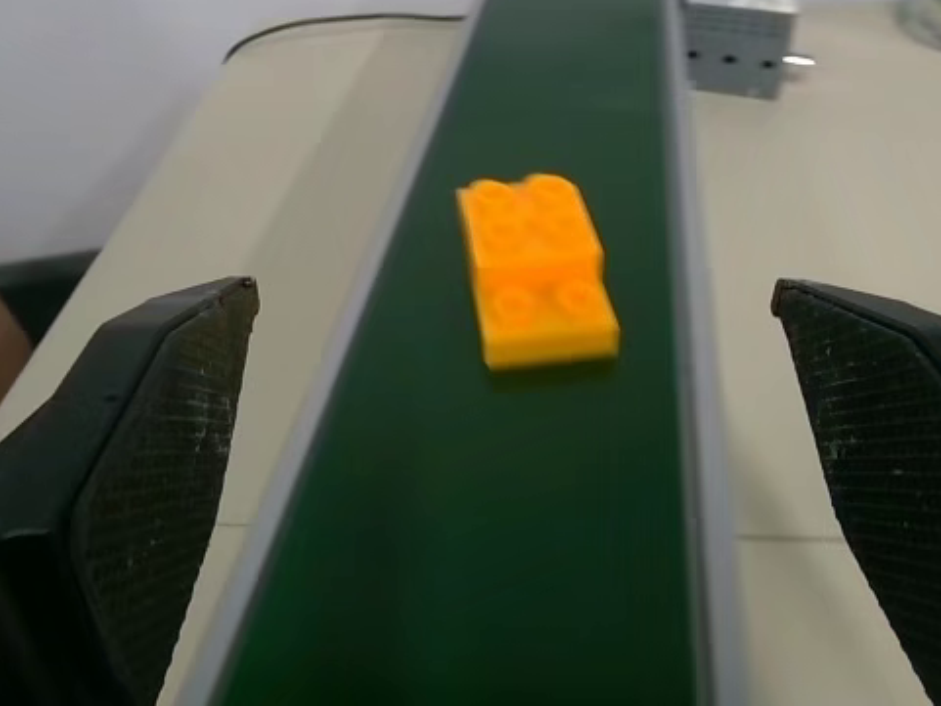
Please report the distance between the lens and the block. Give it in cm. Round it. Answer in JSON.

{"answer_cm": 19}

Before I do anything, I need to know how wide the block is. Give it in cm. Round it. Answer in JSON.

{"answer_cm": 3}

